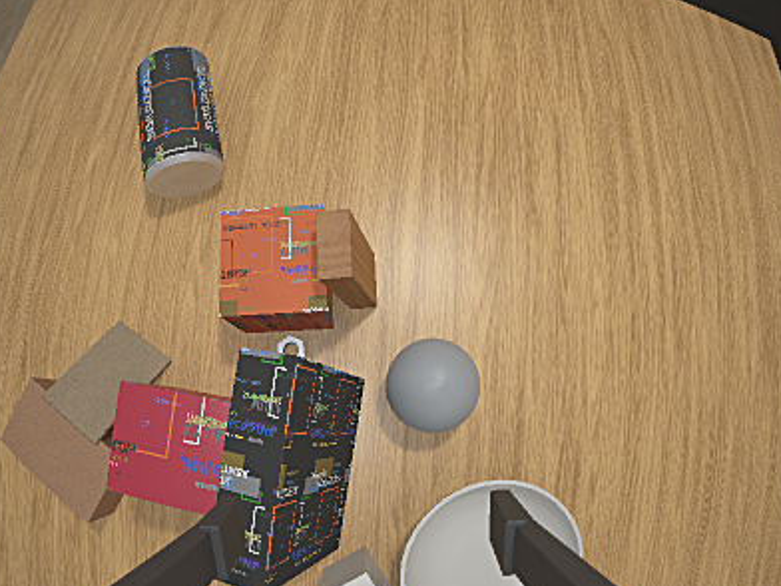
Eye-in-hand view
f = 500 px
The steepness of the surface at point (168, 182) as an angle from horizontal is 90 deg.
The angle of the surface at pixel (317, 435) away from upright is 17 deg.
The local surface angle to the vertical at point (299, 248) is 90 deg.
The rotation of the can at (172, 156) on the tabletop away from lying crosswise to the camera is 74 deg.
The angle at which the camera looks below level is 77 deg.
